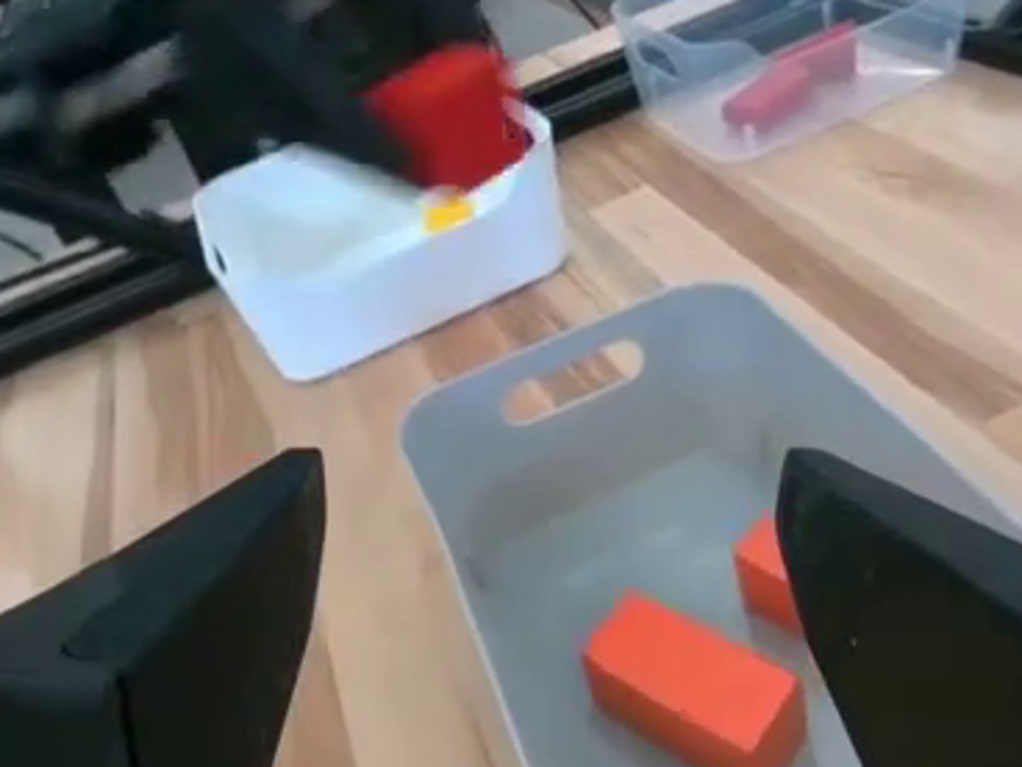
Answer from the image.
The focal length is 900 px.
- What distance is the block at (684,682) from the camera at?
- 26.2 cm from the camera.
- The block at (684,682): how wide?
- 3.9 cm, roughly.
